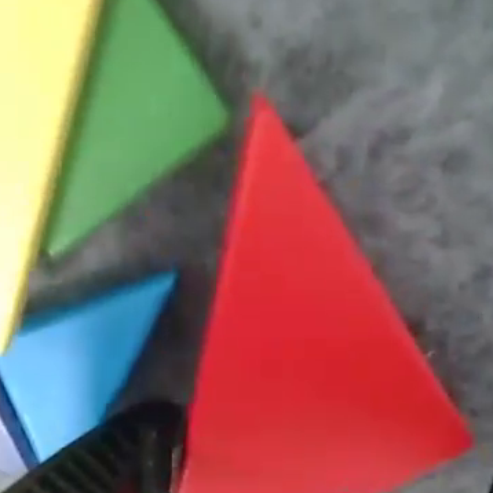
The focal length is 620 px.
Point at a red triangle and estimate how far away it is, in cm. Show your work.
Location: (305, 358)
Edges: (203, 350), (452, 401)
Apparent size = √((452 - 203)² + (401 - 350)²) = 254 px
Physical size ≈ 4.4 cm
Distance from the camera = focal length · physical size / apparent size = 620 · 4.4 / 254 = 10.7 cm
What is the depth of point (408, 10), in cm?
9.1
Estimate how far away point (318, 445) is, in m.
0.111
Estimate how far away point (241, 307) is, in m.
0.100
